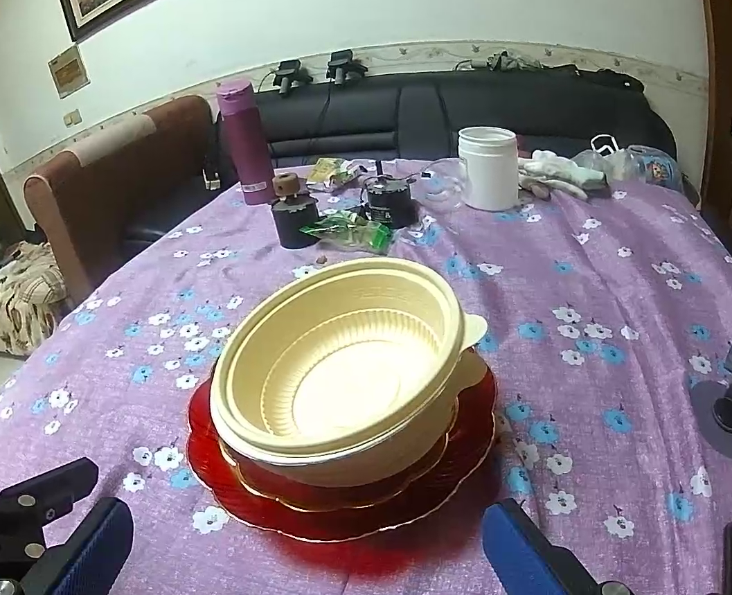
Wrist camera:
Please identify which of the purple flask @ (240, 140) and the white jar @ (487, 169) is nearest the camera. white jar
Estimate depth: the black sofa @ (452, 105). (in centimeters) 146
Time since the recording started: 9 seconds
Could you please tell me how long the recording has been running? 9 seconds
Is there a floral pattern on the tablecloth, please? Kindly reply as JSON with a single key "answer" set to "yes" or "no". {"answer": "yes"}
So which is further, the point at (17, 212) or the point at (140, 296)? point at (17, 212)
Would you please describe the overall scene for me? A table with a flowered cloth stands in a room, with a cream-coloured bowl resting on a red scalloped dish near the front. Various containers, wrappers and other items are gathered towards the back of the table. A dark sofa sits behind it against a pale wall.
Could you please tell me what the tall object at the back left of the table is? It is a purple flask.
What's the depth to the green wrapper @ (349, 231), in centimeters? 53
